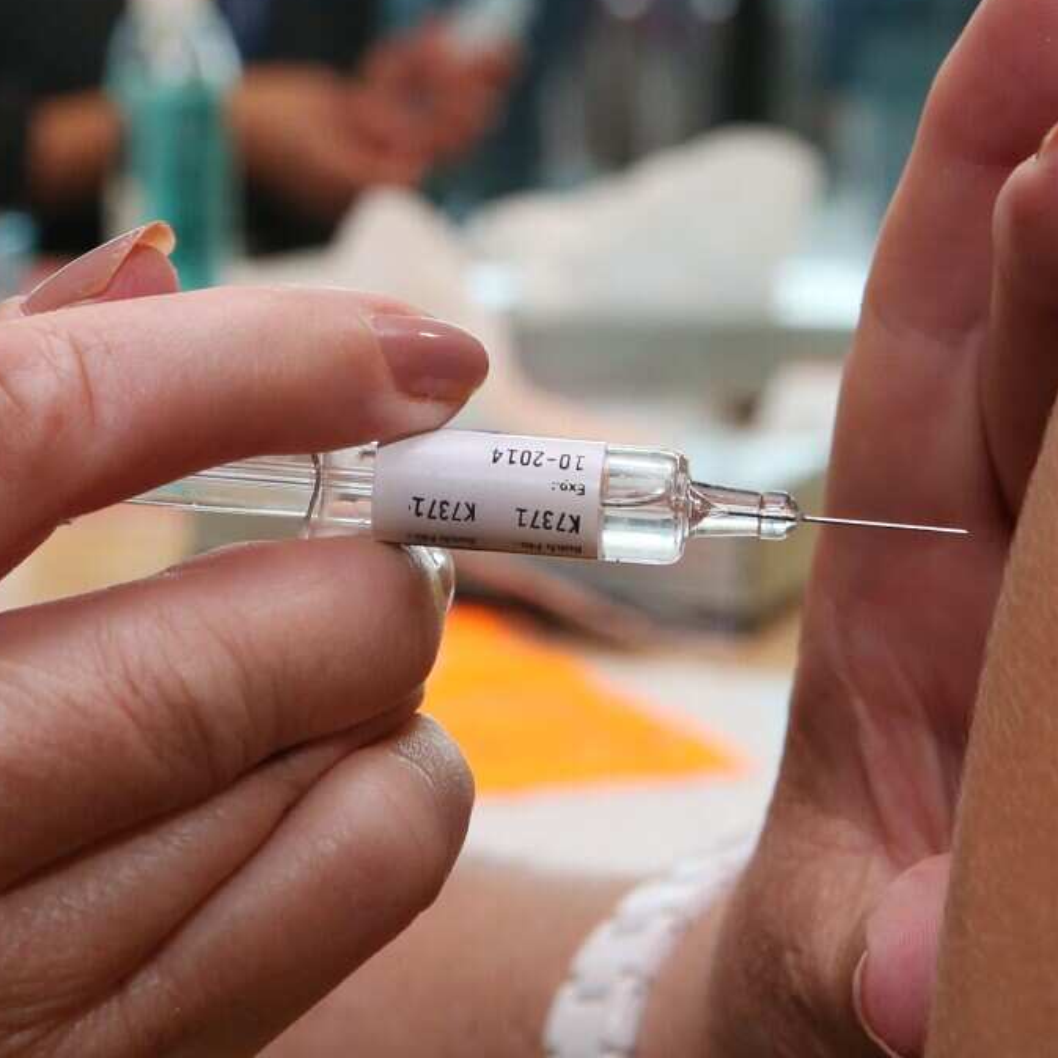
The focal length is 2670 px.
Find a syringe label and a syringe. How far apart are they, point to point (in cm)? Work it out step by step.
Syringe label: at (492, 494), depth ≈ 24.8 cm
Syringe: at (503, 497), depth ≈ 24.8 cm
Difference in the image plane ≈ 0.1 cm
Depth difference = 24.8 - 24.8 = 0.0 cm
Distance = √(difference in the image plane² + depth difference²) = √(0.1² + 0.0²) = 0.1 cm
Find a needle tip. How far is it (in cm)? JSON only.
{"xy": [885, 525], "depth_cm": 28.0}
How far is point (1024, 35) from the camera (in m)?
0.27
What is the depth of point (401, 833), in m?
0.24
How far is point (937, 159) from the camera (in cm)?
28.9
